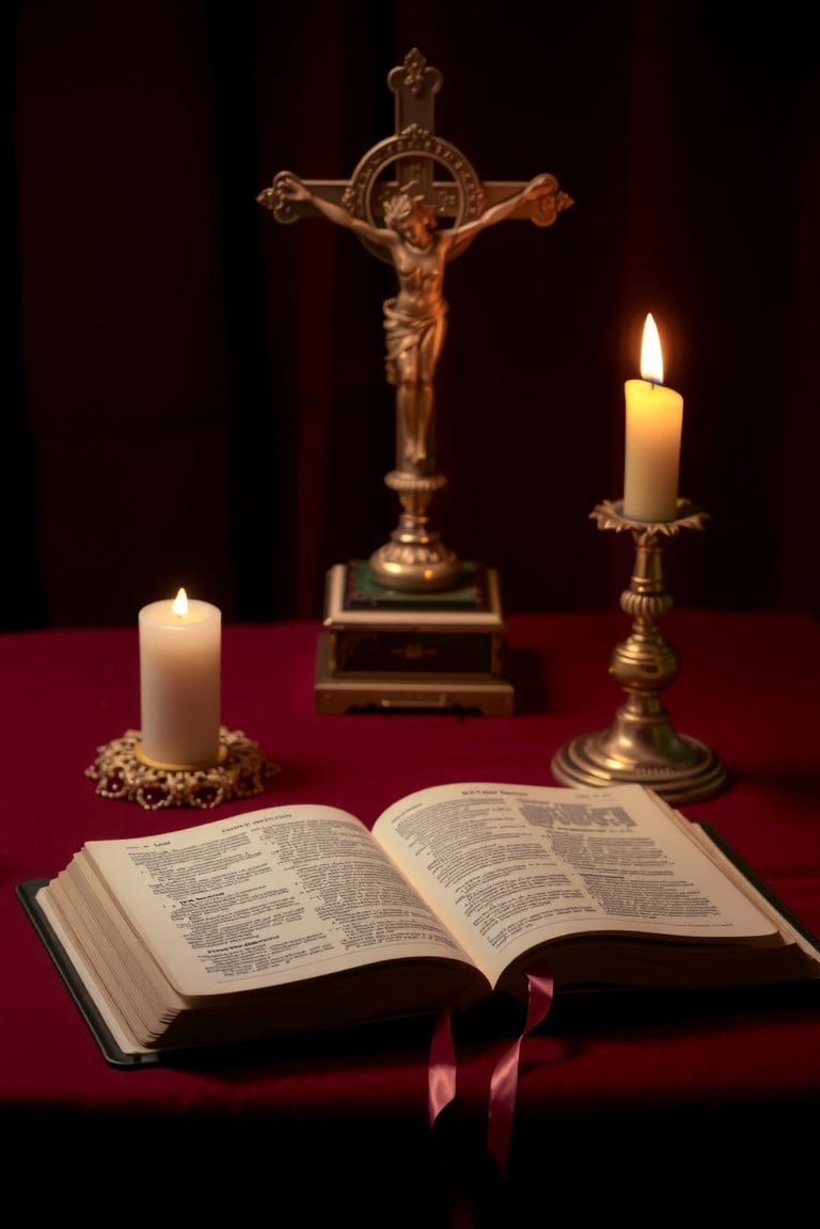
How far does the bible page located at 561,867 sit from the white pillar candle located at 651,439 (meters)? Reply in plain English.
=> Straight-line distance, the white pillar candle located at 651,439 to the bible page located at 561,867: 0.23 metres.
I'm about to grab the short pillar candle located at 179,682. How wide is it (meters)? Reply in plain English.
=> From the image, the width of the short pillar candle located at 179,682 is estimated at 0.04 metres.
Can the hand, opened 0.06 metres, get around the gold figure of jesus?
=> No.
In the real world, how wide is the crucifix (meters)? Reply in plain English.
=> The crucifix measures 0.16 metres across.
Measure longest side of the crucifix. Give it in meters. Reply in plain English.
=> The longest visible dimension of the crucifix is 0.30 metres.
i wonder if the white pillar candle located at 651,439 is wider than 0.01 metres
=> Yes.
